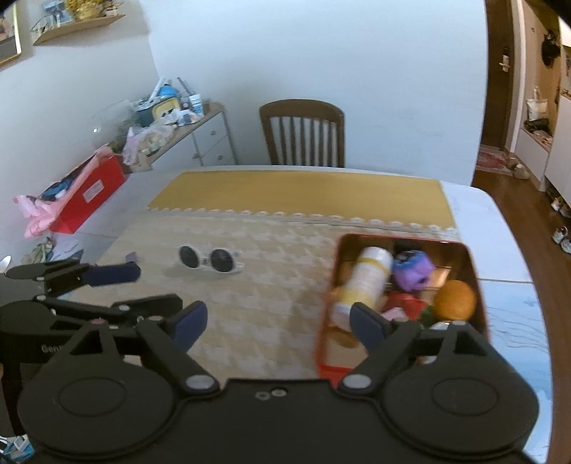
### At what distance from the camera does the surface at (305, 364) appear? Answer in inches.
about 11.0 in

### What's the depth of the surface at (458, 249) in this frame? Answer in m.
about 0.293 m

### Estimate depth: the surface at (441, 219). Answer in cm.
about 41.0 cm

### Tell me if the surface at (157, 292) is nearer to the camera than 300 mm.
nope

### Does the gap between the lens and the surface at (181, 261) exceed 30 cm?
yep

